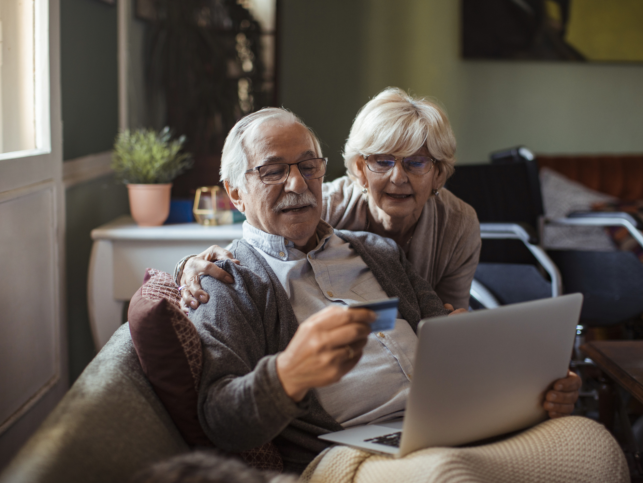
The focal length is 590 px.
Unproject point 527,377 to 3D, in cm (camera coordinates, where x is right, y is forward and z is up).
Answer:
(35, 99, -23)

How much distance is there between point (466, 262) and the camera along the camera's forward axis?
1.66 m

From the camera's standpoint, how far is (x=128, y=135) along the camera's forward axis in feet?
7.21

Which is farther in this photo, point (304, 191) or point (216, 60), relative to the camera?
point (216, 60)

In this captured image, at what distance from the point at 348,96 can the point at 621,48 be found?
1.64m

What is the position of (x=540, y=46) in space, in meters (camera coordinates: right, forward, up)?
(1.28, 3.43, 1.14)

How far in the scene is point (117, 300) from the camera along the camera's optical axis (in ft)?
6.70

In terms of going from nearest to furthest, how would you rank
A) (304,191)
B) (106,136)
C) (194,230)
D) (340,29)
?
1. (304,191)
2. (194,230)
3. (106,136)
4. (340,29)

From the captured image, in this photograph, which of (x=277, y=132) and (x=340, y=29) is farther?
(x=340, y=29)

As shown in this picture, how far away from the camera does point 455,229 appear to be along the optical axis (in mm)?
1637

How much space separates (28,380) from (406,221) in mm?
1166

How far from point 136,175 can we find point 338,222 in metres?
0.92

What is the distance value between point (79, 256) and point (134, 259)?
0.81ft

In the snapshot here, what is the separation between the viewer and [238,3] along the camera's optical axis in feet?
8.87

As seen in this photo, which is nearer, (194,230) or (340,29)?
(194,230)

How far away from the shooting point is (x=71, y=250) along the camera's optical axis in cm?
206

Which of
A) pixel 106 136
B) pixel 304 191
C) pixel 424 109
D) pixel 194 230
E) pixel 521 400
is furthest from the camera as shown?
pixel 106 136

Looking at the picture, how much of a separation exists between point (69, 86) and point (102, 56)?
388mm

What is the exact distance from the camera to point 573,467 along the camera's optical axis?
3.05 feet

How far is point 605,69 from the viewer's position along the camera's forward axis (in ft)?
11.5

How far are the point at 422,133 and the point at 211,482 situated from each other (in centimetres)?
103

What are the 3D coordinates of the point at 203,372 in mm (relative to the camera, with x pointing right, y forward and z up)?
(-202, 1008, -223)

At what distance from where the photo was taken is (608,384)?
1.67 meters
